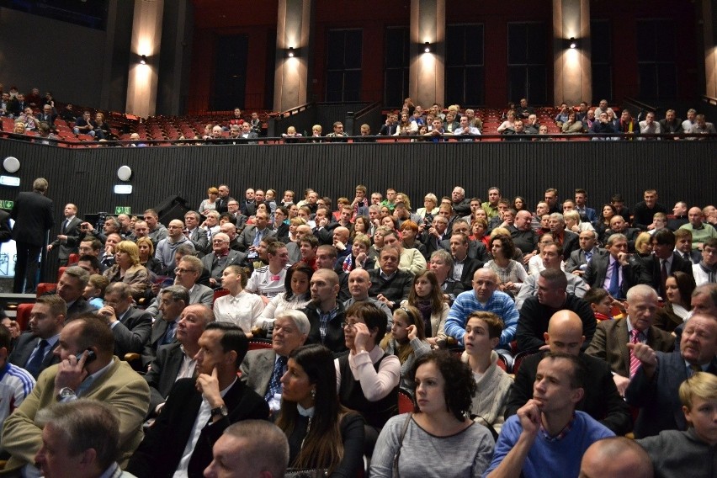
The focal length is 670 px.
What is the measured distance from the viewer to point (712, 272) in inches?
224

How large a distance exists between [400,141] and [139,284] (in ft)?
19.1

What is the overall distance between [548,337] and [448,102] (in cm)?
1365

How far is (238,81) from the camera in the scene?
1820cm

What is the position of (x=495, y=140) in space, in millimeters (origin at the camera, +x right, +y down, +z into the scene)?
(2139, -1534, 10469)

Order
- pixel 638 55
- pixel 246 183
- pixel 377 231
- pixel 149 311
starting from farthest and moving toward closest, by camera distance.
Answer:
pixel 638 55
pixel 246 183
pixel 377 231
pixel 149 311

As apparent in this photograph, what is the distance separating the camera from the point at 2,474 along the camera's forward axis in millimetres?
2779

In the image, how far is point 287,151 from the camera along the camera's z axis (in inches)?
439

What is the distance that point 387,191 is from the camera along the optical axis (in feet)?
33.1

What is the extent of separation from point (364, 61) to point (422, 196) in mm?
7956

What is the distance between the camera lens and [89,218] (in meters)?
10.8

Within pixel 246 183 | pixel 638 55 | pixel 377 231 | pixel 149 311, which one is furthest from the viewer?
pixel 638 55

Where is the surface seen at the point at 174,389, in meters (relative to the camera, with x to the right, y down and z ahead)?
(-0.78, 0.64, 2.84)

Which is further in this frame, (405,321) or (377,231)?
(377,231)

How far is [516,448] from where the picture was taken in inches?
91.6

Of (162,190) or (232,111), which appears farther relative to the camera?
(232,111)

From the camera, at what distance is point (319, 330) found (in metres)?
4.12

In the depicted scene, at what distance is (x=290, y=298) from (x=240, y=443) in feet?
9.54

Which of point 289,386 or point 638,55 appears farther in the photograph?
point 638,55

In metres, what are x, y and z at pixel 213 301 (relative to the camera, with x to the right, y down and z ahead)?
(-1.16, 0.50, 5.32)

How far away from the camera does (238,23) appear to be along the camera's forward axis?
18.1 m

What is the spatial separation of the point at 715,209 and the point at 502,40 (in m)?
9.98

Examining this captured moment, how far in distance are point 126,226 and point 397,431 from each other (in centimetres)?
712
